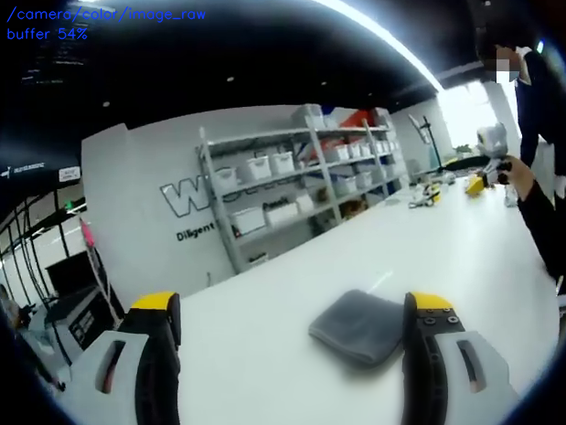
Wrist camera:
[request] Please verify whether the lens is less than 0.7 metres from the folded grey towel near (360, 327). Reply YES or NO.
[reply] YES
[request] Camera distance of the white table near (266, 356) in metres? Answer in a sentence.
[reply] It's roughly 0.35 metres from the lens.
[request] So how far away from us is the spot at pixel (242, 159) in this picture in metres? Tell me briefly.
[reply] 2.69 metres or so.
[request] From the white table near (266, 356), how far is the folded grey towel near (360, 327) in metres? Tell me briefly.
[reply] roughly 0.22 metres
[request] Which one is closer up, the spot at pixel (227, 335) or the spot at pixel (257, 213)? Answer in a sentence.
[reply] The spot at pixel (227, 335) is closer.
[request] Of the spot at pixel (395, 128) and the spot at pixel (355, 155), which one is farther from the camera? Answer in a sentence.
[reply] My answer is the spot at pixel (395, 128).
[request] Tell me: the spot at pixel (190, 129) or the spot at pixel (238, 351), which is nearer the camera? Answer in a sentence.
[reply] I'd say the spot at pixel (238, 351).
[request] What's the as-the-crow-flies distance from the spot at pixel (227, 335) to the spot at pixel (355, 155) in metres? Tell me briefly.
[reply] 3.32 metres or so.
